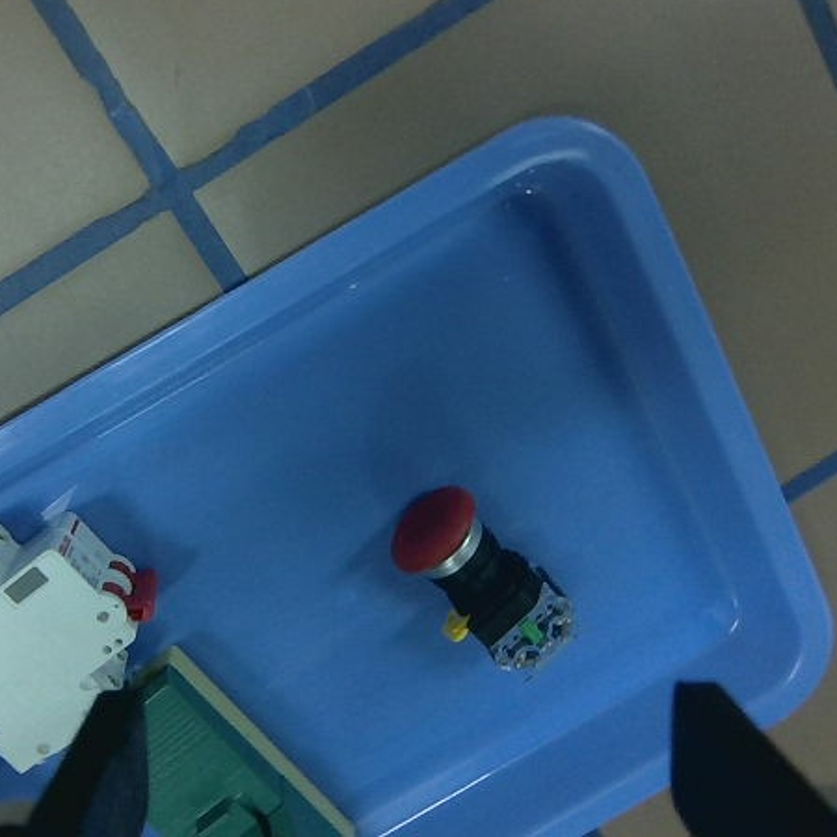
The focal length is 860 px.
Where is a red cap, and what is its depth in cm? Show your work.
Pixel: (434, 525)
Edges: (397, 564), (468, 493)
Apparent span = sqrt((468 - 397)^2 + (564 - 493)^2) = 100 px
Real span: about 3.5 cm
Distance = focal length * real span / apparent span = 860 * 3.5 / 100 = 30.1 cm
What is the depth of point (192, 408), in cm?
28.9
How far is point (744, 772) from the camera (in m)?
0.12
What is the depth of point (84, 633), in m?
0.27
